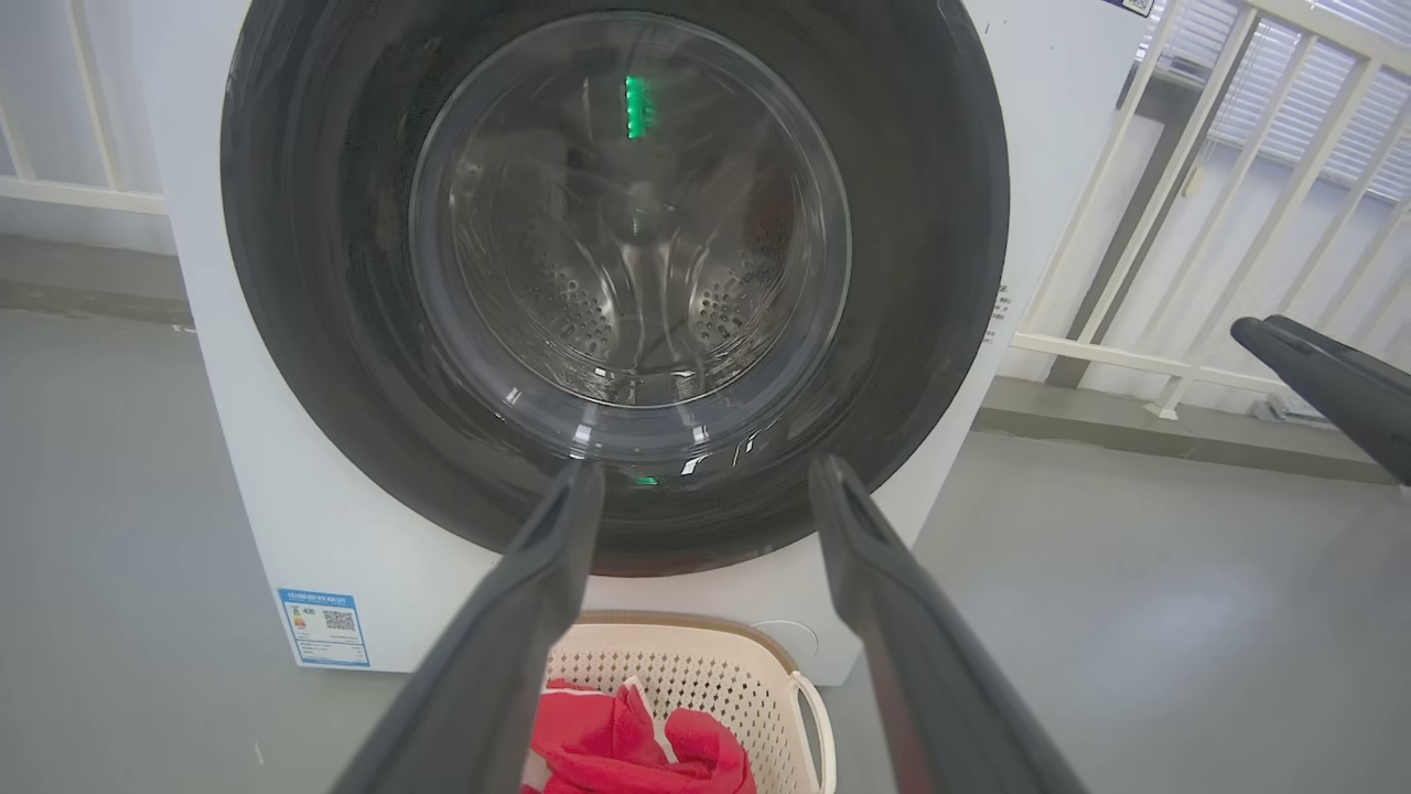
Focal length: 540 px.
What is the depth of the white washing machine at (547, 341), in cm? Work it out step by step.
Physical size: about 59.9 cm
Edges: (201, 341), (1005, 341)
Size in pixels = 1005 - 201 = 804 px
Distance = focal length * physical size / size in pixels = 540 * 59.9 / 804 = 40.2 cm
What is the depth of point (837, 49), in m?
0.295
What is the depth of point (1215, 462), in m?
1.548
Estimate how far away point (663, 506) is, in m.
0.439
